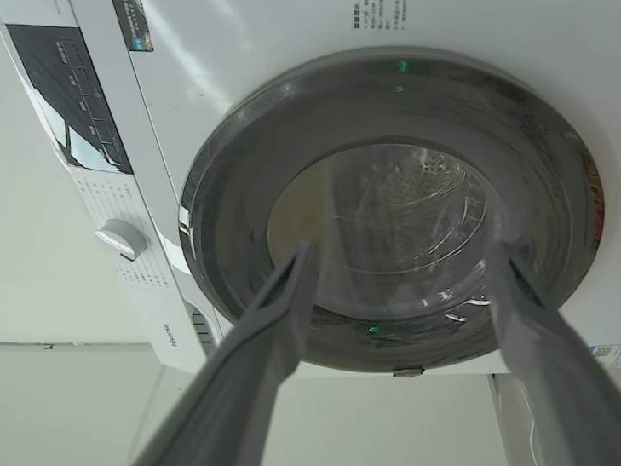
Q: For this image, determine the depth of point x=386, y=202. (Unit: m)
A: 0.533 metres.
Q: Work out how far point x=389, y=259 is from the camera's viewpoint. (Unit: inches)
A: 23.6 inches.
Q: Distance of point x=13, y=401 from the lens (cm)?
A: 165.3 centimetres.
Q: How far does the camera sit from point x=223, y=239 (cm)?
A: 50.5 centimetres.
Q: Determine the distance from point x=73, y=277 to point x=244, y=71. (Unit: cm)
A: 128.5 centimetres.
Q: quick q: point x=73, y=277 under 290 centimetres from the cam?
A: Yes.
